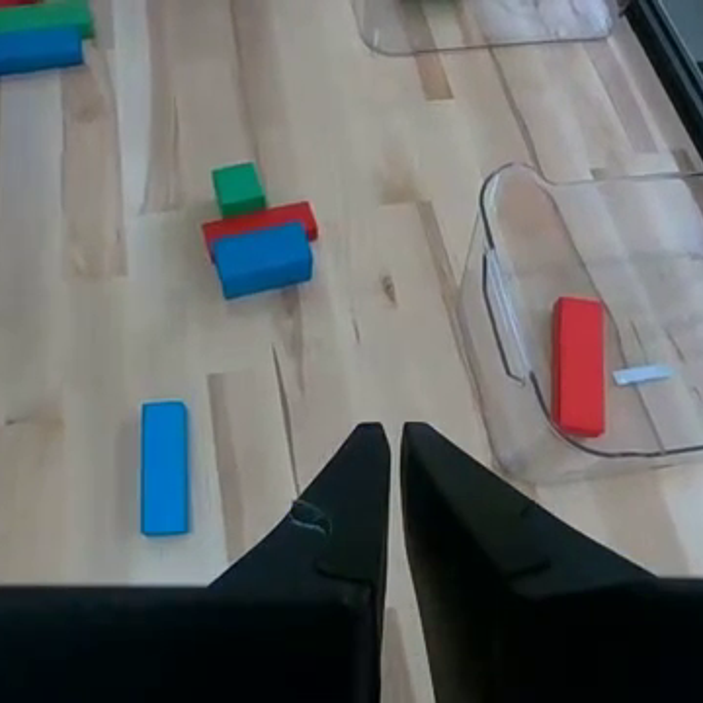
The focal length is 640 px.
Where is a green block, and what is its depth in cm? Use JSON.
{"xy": [237, 178], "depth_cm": 42.7}
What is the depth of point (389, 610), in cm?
34.8
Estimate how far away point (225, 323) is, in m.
0.41
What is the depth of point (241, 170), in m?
0.43
